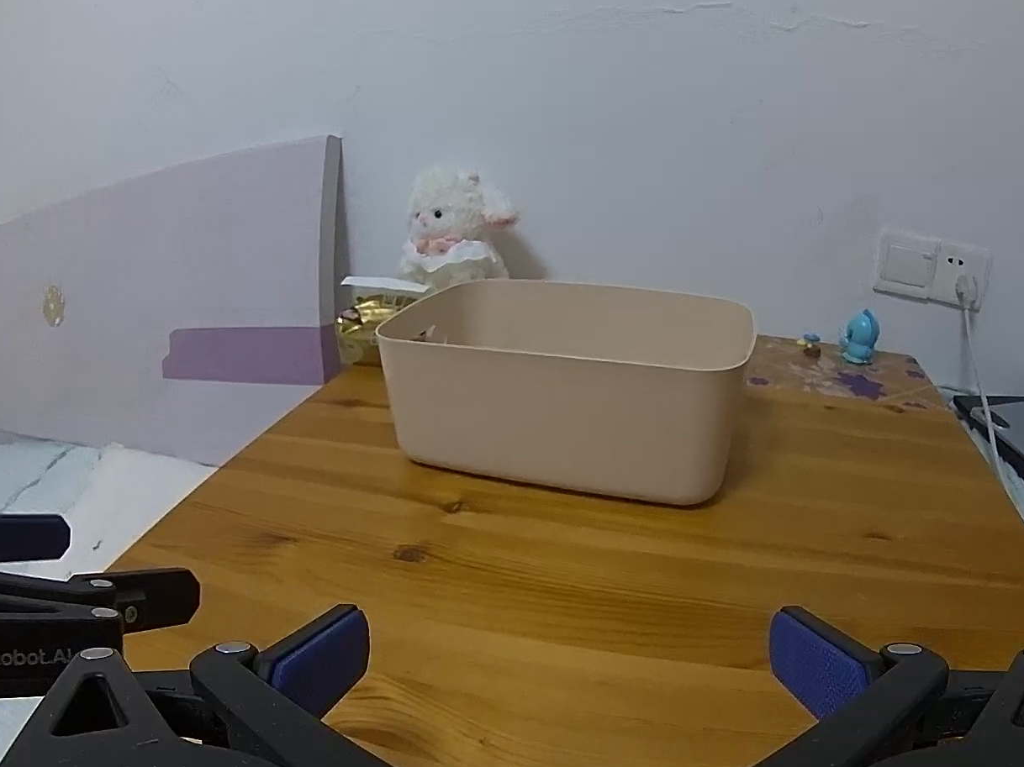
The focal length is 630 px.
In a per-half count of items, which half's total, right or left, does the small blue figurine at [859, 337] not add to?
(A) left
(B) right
A

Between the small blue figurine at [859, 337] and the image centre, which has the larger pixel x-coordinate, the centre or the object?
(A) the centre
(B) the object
B

